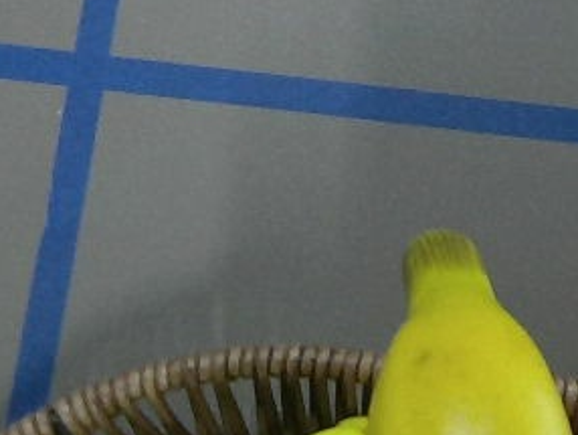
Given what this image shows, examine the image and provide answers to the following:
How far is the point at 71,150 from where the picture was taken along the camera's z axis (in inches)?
10.59

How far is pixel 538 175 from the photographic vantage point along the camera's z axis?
25.7 centimetres

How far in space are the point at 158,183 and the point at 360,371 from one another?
87 mm

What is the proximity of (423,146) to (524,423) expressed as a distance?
0.423 feet

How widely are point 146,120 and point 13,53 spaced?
4.3cm

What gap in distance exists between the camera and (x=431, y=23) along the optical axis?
0.26 metres

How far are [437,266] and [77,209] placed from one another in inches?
4.97

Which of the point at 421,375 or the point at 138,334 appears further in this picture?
the point at 138,334

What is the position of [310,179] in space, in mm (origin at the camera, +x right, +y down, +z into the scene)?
(6, -11, 263)

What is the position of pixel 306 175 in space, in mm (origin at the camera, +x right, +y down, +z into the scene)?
(5, -12, 263)

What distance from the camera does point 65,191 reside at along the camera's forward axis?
0.879ft

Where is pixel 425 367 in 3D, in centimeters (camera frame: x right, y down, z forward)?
(2.2, 2.4, 15.0)

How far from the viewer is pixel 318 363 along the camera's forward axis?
21.2cm

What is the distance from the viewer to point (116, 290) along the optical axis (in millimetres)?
264

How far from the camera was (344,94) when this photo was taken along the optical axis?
0.866ft

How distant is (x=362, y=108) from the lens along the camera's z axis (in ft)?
0.86

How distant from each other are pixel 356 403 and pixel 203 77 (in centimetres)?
10.4

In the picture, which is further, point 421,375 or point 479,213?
point 479,213

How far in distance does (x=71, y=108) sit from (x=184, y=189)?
40 mm

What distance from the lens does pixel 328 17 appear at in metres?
0.27
